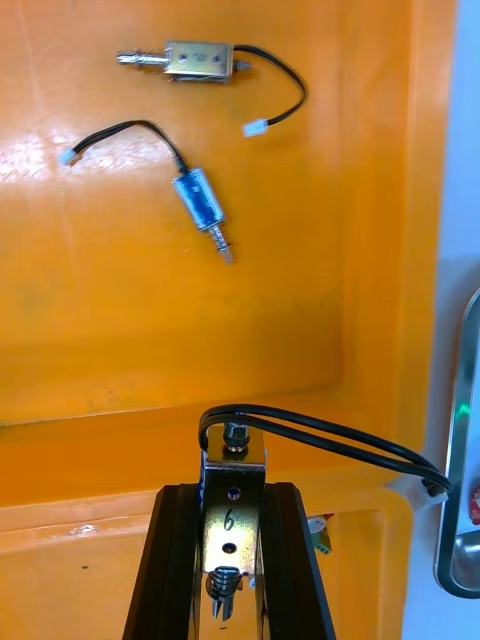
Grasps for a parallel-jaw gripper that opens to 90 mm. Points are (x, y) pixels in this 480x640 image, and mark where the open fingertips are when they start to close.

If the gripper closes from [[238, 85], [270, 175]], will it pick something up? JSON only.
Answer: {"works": true}

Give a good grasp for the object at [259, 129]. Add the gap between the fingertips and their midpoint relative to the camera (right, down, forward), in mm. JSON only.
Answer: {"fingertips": [[255, 98], [276, 154]], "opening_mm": 27, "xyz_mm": [17, -88, 188]}

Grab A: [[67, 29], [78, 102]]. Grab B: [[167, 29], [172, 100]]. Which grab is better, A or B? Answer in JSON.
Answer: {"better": "B", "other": "misses"}

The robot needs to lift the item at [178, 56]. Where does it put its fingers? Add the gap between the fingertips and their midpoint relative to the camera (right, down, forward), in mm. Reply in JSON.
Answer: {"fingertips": [[176, 21], [176, 106]], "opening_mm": 36, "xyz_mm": [-26, -118, 187]}

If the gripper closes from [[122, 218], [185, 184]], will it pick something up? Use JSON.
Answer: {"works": false, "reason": "finger_hits_object"}

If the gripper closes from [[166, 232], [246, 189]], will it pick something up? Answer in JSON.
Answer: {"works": true}

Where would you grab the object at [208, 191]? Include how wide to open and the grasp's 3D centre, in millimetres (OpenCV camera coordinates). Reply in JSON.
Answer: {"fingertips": [[171, 221], [235, 189]], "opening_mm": 38, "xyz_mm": [-15, -56, 209]}

